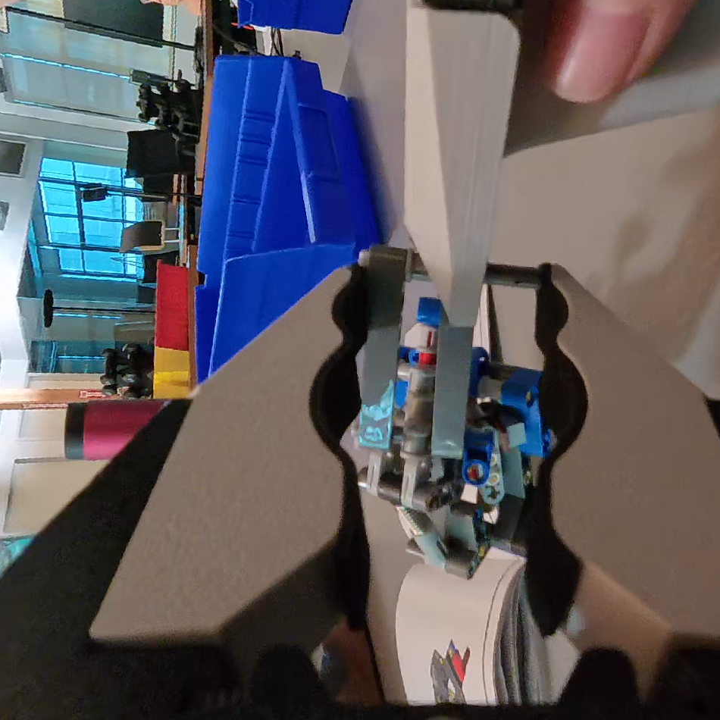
Camera-to-pixel [444, 206] range? Measure in millimeters. Roughly is fine.
103mm.
Estimate the camera's range to the axle seen at [515, 276]. Measure in millimeters. Roughly is fine.
129mm.
Measure the straight-line distance from the axle seen at [515, 276] to pixel [384, 351]. Measure in millimeters. Roughly is fine.
34mm.
From where this photo was taken, how far away is pixel [440, 344]? Measure in millimeters. Roughly is fine.
137mm.
